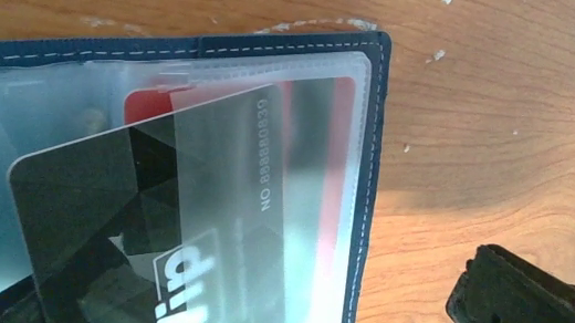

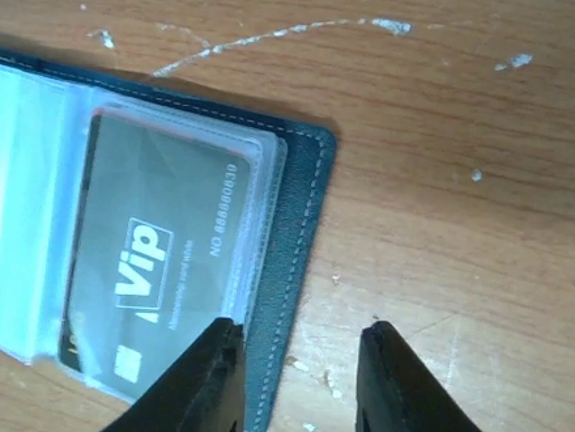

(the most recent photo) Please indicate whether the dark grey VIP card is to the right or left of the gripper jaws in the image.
left
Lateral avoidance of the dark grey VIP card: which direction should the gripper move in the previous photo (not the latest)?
right
